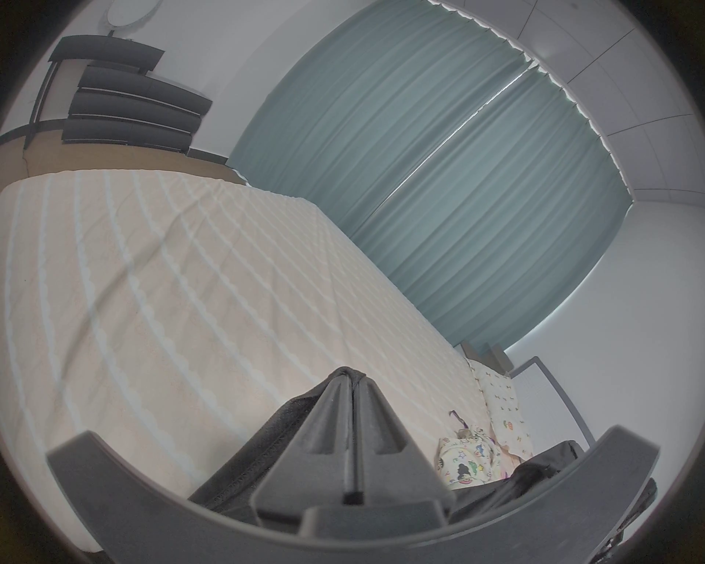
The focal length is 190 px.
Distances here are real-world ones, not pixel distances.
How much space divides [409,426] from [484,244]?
4.577 ft

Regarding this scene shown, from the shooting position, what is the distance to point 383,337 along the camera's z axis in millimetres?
610

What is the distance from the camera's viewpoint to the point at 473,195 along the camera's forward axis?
1185 millimetres

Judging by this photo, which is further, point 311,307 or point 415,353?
point 415,353

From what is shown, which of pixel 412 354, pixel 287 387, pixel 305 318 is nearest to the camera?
pixel 287 387

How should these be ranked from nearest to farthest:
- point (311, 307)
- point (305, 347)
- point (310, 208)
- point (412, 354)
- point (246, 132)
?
point (305, 347) → point (311, 307) → point (412, 354) → point (310, 208) → point (246, 132)

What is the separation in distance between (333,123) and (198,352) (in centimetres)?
177.7

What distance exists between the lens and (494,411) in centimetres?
73.0

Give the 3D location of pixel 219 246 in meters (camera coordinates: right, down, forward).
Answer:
(-0.289, -0.078, 0.364)

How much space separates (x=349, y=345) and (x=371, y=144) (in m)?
1.483

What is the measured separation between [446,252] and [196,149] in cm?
256.0

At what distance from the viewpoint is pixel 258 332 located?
30.4 cm

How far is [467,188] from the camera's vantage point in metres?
1.184

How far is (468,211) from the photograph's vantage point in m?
1.229

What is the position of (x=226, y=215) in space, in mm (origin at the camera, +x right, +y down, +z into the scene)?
(-343, -184, 452)

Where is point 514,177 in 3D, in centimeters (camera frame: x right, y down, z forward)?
(123.6, -78.7, 104.4)

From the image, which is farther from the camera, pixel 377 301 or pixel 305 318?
pixel 377 301

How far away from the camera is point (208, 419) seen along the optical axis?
0.161 m

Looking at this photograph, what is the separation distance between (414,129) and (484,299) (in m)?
1.459

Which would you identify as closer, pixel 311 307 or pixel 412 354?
pixel 311 307

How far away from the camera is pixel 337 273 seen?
0.696m

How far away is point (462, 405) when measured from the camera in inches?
25.40

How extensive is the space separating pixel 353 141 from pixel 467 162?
34.85 inches
